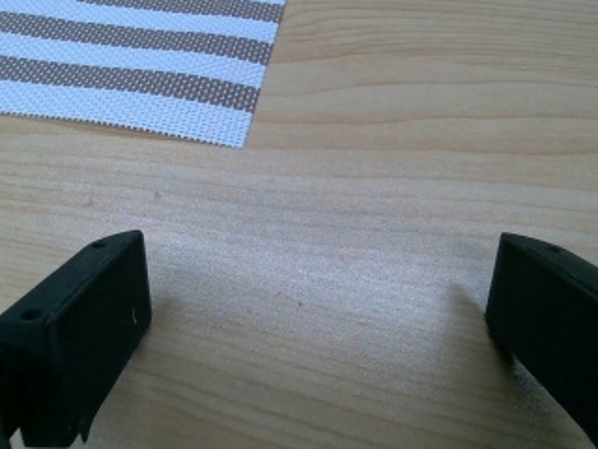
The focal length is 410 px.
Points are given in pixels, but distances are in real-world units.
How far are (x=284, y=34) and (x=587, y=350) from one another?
0.135 m

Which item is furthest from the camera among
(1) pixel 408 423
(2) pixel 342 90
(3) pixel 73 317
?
(2) pixel 342 90

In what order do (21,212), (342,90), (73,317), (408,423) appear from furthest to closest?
(342,90) > (21,212) > (408,423) > (73,317)

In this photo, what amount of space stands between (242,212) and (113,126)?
5.3cm

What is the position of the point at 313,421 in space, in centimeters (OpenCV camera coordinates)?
(0.3, 4.4, 9.1)

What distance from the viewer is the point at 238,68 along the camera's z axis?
141 mm

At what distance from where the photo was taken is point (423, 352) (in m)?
0.100

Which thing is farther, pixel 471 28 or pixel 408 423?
pixel 471 28

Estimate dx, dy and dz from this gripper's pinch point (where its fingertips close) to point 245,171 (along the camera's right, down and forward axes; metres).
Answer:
(-0.021, -0.023, 0.009)

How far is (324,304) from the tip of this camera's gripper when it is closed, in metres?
0.016

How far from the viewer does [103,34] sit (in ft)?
0.484

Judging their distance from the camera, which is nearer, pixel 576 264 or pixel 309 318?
pixel 576 264

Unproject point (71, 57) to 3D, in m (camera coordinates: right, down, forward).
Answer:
(-0.081, -0.060, 0.141)

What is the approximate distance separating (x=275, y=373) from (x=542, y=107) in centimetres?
12.3

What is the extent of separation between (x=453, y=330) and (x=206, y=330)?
0.201 ft

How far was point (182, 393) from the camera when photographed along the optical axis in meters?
0.093

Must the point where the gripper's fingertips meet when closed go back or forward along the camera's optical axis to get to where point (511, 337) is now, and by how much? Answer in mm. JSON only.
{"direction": "back", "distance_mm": 28}

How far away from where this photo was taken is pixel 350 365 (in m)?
0.097

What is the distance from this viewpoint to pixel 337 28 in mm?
154

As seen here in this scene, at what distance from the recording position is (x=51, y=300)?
2.35 inches

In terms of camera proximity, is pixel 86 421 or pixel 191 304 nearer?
pixel 86 421

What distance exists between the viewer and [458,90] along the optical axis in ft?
0.464

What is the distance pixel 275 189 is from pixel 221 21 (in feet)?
0.257

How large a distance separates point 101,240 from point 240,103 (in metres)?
0.072

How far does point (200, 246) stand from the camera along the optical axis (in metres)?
0.110

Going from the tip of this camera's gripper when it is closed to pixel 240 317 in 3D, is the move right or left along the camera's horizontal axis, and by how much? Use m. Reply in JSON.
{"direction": "left", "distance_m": 0.019}

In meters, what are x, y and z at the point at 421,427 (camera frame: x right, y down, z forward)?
(0.027, 0.046, 0.092)
